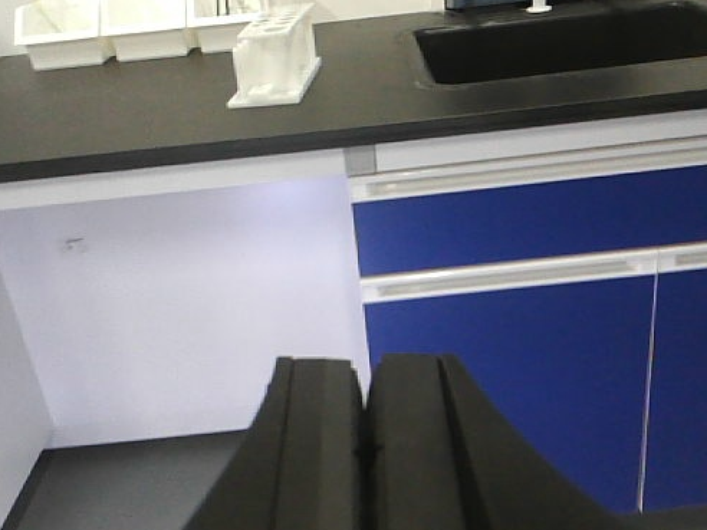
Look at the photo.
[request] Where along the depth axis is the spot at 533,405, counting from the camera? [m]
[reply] 1.01
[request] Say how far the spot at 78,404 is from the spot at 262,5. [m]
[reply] 0.86
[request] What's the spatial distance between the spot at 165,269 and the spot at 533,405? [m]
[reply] 0.68
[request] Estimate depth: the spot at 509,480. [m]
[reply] 0.08
